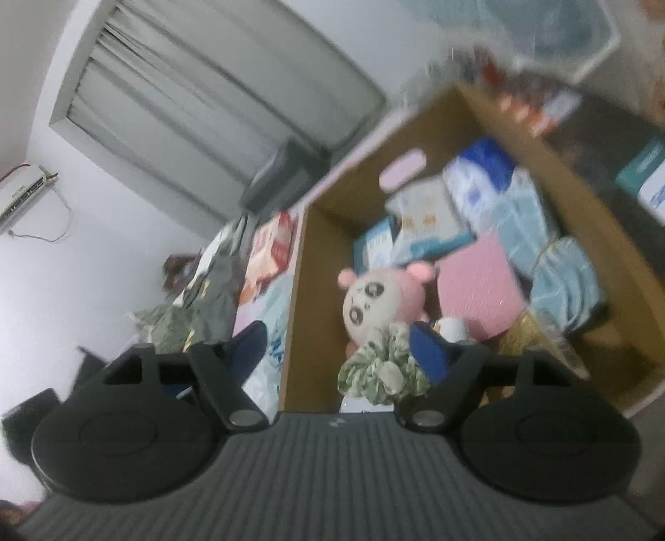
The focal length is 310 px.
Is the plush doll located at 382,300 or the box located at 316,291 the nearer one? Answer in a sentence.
Of the plush doll located at 382,300 and the box located at 316,291, the shallower in depth is the plush doll.
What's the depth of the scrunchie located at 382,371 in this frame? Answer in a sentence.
From the viewpoint of this photo, the scrunchie located at 382,371 is 24.0 cm away.
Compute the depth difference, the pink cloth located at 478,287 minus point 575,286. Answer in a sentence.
The pink cloth located at 478,287 is more remote from the camera than point 575,286 by 9.3 cm.
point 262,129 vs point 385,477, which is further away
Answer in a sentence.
For point 262,129 versus point 385,477, the deeper object is point 262,129.
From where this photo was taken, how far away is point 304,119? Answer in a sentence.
From the viewpoint of this photo, point 304,119 is 240.6 cm away.
